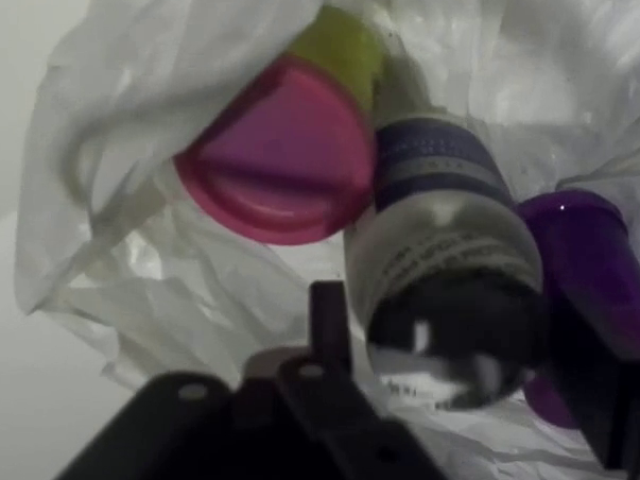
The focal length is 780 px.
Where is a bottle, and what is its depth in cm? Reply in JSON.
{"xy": [439, 247], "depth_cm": 17.4}
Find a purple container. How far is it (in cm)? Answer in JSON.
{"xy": [572, 218], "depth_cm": 23.3}
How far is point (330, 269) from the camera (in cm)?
25.9
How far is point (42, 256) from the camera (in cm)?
18.1
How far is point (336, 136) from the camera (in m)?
0.185
